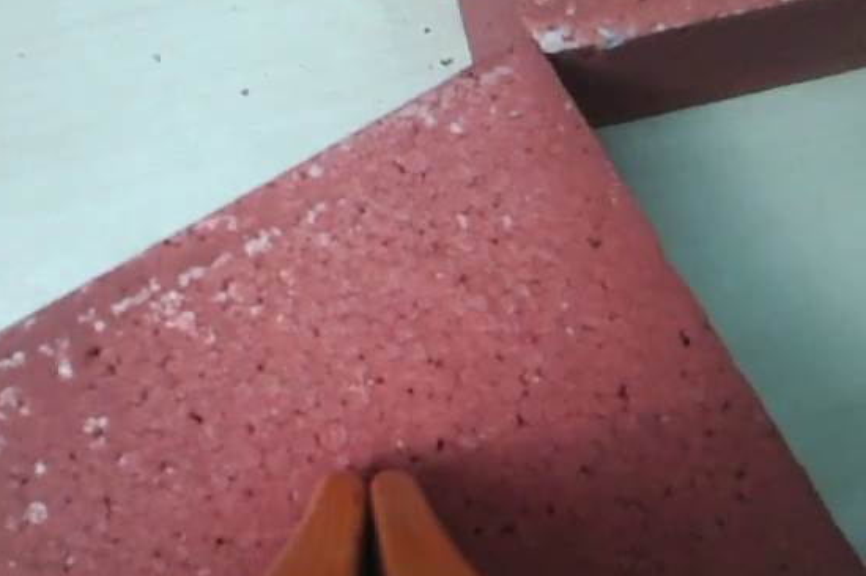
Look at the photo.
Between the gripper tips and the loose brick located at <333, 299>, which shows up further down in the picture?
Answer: The gripper tips
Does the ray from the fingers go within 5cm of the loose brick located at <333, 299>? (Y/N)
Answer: Y
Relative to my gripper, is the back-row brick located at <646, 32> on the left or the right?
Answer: Right
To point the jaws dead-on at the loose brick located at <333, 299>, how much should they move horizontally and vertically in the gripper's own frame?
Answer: 0.006m left and 0.032m up
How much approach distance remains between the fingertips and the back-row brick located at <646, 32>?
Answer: 0.045m
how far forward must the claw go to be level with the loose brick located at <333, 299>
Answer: 0.019m
